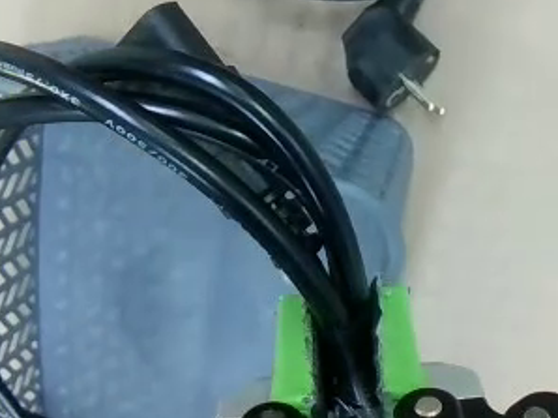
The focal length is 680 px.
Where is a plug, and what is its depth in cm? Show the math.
Position in the image: (392, 57)
Endpoints: (347, 62), (438, 53)
Size in pixels = sqrt((438 - 347)^2 + (62 - 53)^2) = 91 px
Physical size ≈ 3.9 cm
Depth = focal length * physical size / size in pixels = 680 * 3.9 / 91 = 29.1 cm
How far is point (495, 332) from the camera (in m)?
0.343
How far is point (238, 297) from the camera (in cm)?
36.1
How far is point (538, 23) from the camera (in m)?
0.294
